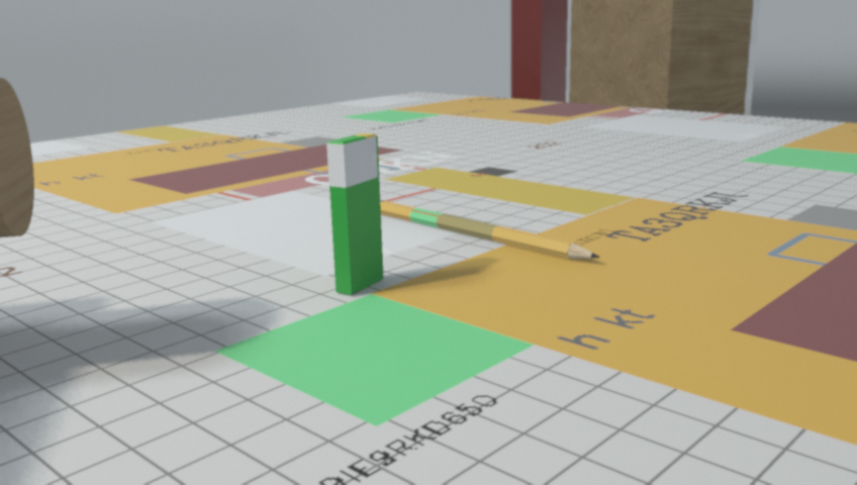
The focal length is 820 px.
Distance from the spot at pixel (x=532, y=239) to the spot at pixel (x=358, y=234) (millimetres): 81
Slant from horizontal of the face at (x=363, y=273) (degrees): 90
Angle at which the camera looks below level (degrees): 16
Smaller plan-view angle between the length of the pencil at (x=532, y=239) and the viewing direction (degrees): 44
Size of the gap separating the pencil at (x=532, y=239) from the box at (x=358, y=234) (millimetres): 63
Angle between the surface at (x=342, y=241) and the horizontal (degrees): 90
